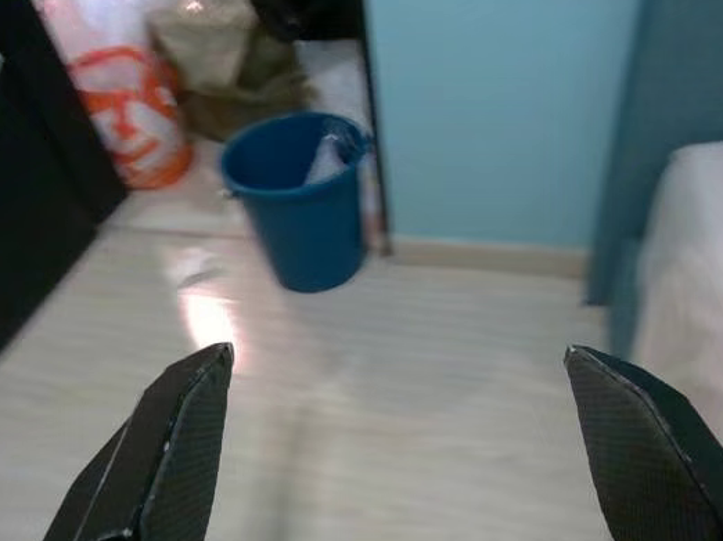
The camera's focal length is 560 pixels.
10 cm — is the spot at pixel (191, 489) closer than that to the camera?
(a) No
(b) Yes
b
Which is closer to the camera if you compare the spot at pixel (396, 507) and the spot at pixel (432, 130)?
(a) the spot at pixel (432, 130)
(b) the spot at pixel (396, 507)
b
Could you estimate how far the spot at pixel (475, 525) is from the camera?
(a) 148.4 cm
(b) 80.4 cm
b
Out of the spot at pixel (382, 187) and the spot at pixel (470, 40), which one is the farther away?
(a) the spot at pixel (470, 40)
(b) the spot at pixel (382, 187)
b
From this vantage point, how far off is the spot at pixel (366, 134)?
(a) 107.2 cm
(b) 75.2 cm
a
